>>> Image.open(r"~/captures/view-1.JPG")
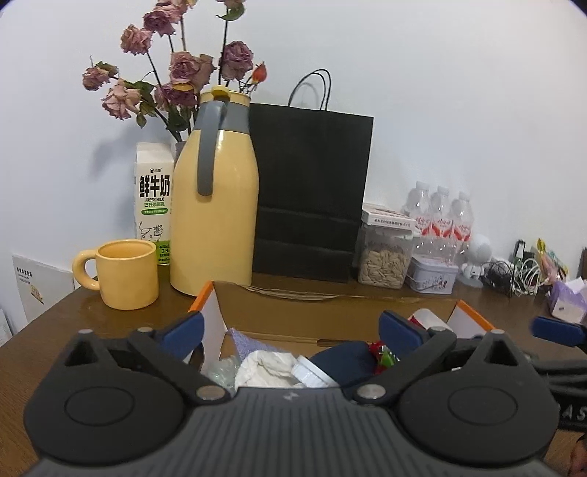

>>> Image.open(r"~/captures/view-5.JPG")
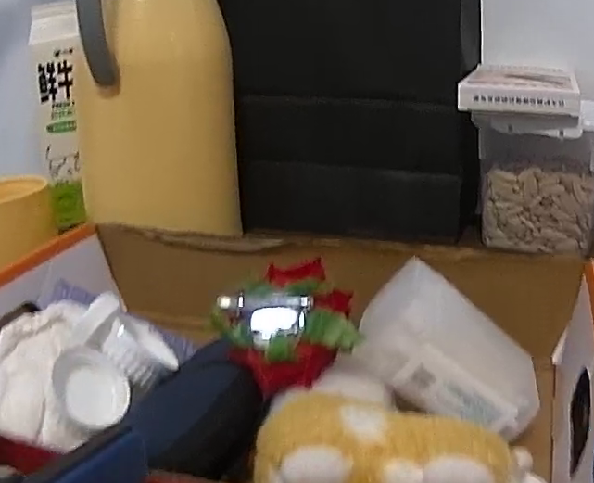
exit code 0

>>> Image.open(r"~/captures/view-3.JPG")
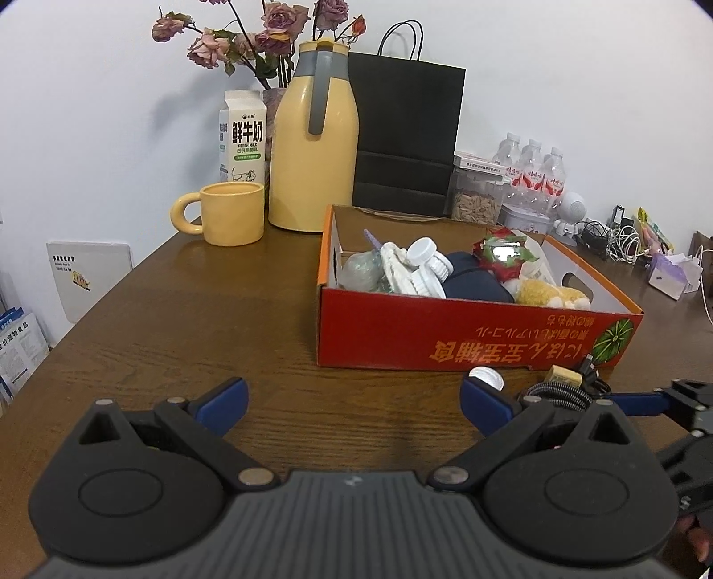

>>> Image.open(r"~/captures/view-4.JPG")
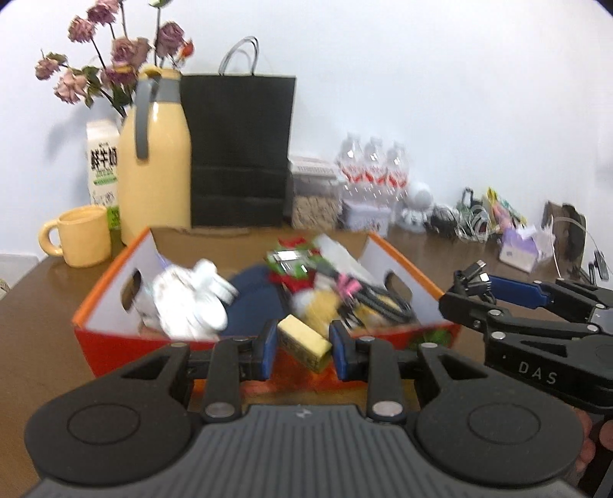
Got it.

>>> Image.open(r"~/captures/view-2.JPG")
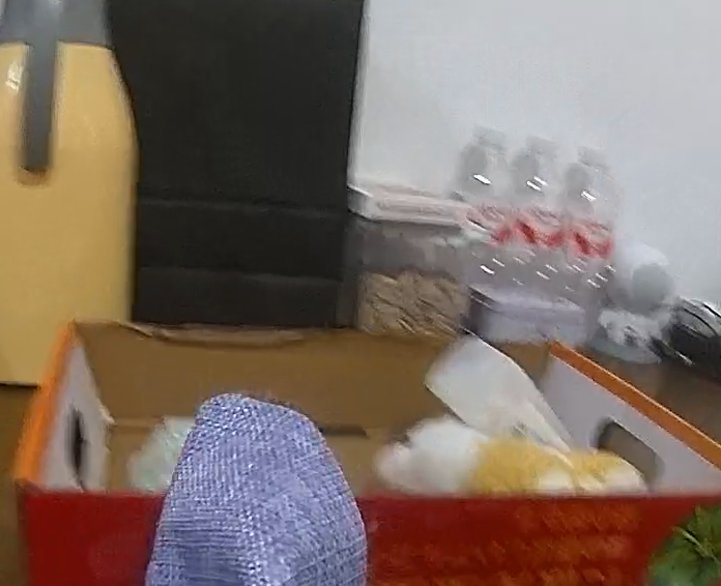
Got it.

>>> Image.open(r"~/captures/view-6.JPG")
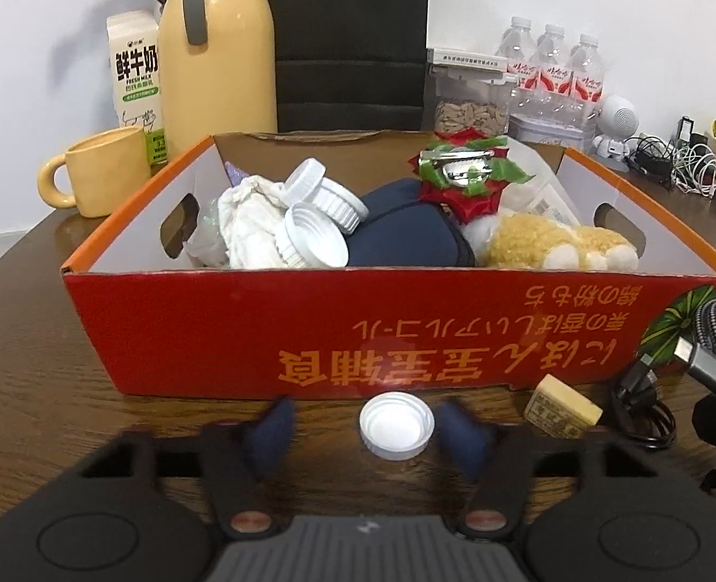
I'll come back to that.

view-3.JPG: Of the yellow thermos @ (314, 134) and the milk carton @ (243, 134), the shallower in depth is the yellow thermos.
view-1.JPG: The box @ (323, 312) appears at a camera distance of 32 cm.
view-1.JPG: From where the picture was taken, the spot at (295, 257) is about 53 cm away.
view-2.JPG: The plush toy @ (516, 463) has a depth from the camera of 35 cm.
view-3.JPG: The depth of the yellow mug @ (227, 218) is 43 cm.
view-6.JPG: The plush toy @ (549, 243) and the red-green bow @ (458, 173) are 7 cm apart.
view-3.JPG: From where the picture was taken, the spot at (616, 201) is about 72 cm away.
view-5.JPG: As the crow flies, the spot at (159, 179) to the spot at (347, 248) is 21 cm.
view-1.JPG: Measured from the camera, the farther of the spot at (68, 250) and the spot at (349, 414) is the spot at (68, 250).
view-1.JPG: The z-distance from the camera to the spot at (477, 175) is 60 cm.
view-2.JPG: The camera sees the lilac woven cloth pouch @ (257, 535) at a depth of 13 cm.
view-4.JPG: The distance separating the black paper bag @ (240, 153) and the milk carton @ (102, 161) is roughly 30 cm.
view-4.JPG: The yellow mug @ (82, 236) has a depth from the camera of 35 cm.
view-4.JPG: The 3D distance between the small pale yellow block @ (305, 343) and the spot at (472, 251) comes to 68 cm.
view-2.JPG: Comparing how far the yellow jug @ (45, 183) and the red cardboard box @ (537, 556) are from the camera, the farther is the yellow jug.
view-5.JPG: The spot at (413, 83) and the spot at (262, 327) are 35 cm apart.
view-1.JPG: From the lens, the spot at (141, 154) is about 43 cm away.
